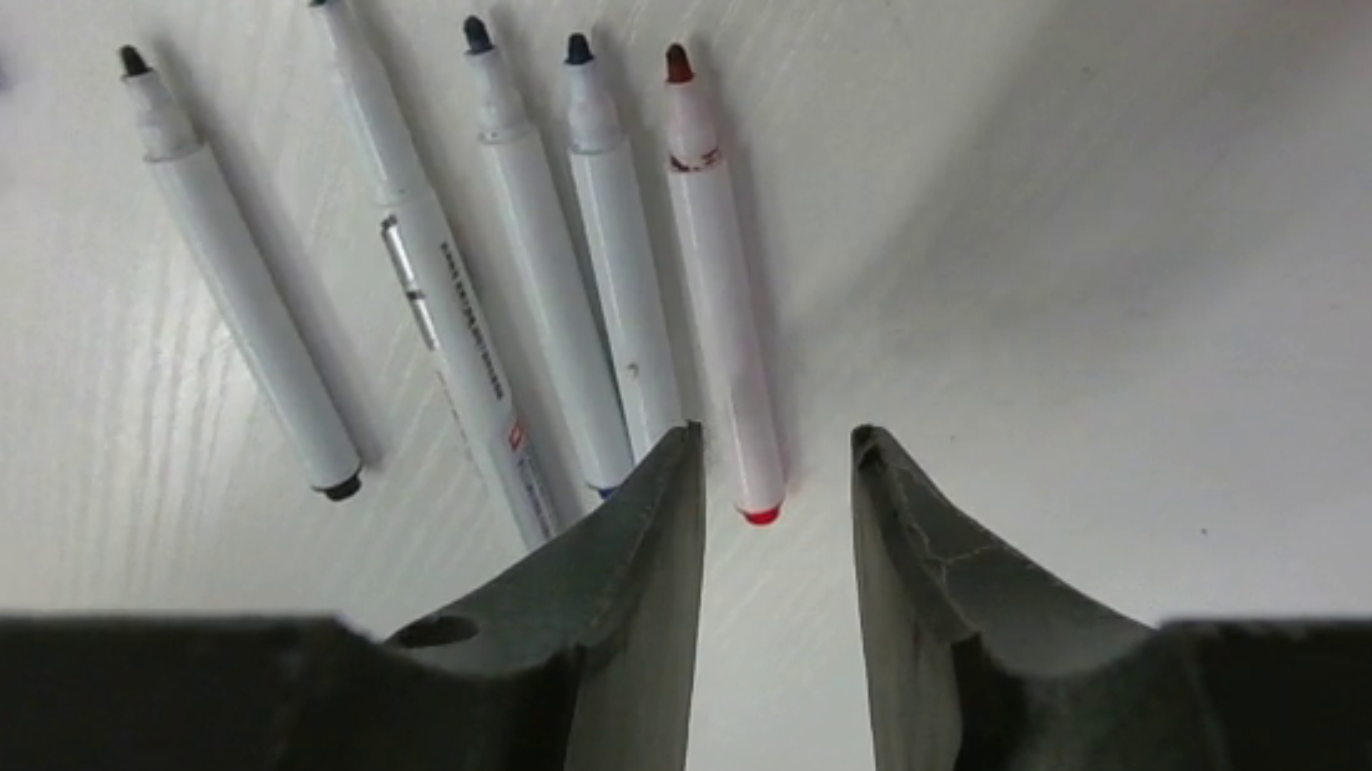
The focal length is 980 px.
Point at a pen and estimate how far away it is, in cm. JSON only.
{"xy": [178, 155], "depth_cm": 14.5}
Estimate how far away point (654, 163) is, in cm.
14.5
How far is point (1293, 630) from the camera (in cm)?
3.5
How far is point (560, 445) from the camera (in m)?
0.179
